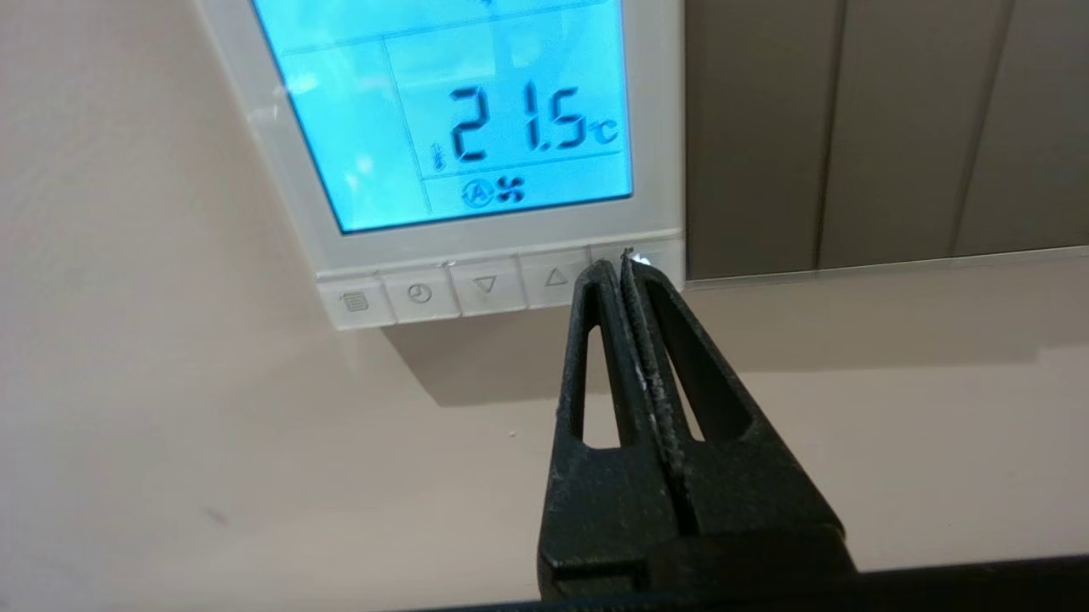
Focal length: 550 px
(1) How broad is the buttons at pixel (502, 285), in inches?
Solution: 0.6 inches or so.
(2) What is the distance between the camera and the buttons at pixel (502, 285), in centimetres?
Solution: I'd say 13.1 centimetres.
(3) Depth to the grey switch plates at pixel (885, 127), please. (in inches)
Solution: The grey switch plates at pixel (885, 127) sits about 4.4 inches away.
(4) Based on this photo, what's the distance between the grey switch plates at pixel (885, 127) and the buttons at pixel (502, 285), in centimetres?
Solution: roughly 8.9 centimetres
